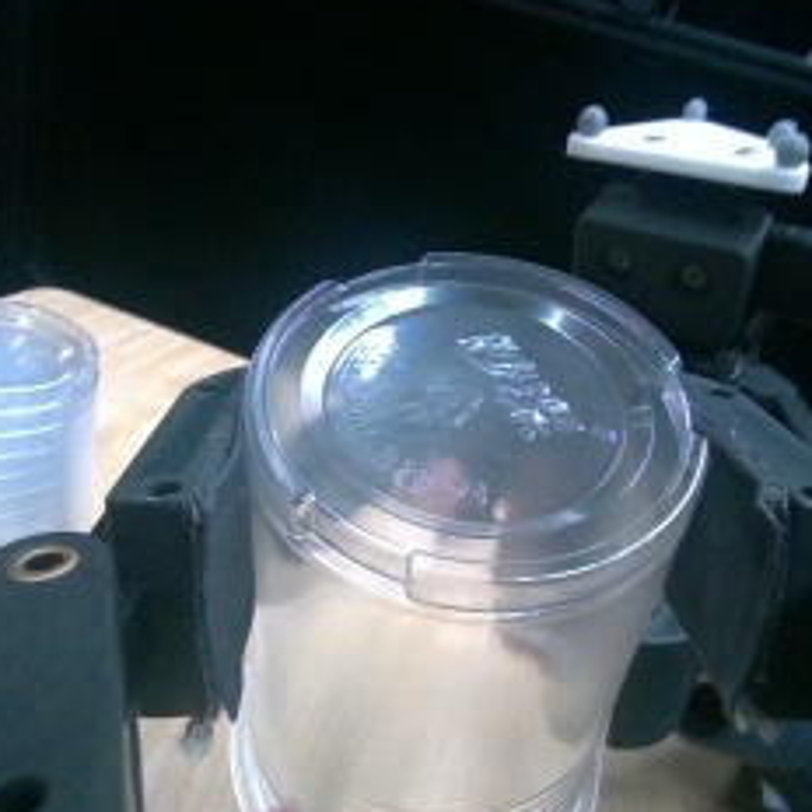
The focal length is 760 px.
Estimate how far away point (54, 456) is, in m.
0.172
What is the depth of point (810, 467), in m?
0.080
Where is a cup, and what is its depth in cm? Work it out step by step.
Position in the image: (474, 446)
Edge pixels: (255, 532), (674, 549)
Size in the image = sqrt((674 - 255)^2 + (549 - 532)^2) = 419 px
Actual size ≈ 4.6 cm
Depth = focal length * actual size / size in the image = 760 * 4.6 / 419 = 8.3 cm
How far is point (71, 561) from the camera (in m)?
0.071
